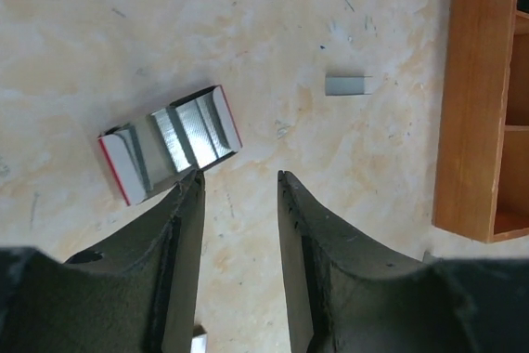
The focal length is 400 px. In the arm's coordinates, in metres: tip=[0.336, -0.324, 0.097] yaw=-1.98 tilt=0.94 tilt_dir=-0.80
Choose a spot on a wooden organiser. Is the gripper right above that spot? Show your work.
Wooden organiser: pixel (516, 167)
Going straight down, the gripper lands at: (174, 162)
Offset right in the image ≈ 0.316 m
Offset up in the image ≈ -0.020 m
Image right, in the arm's axes = (cos(yaw), sin(yaw)) = (cos(-1.98), sin(-1.98)) = (-0.398, -0.917)
Image up, in the arm's axes = (-sin(yaw), cos(yaw)) = (0.917, -0.398)
Move = offset right × image right + offset up × image up = 0.316 × (-0.398, -0.917) + (-0.020) × (0.917, -0.398) = (-0.144, -0.282) m
New position = tip + move = (0.336, -0.324) + (-0.144, -0.282) = (0.192, -0.606) m
Distance to move = √((-0.144)² + (-0.282)²) = 0.317 m
Lined up (within 0.02 m)? 0.317 ≥ 0.02, so no
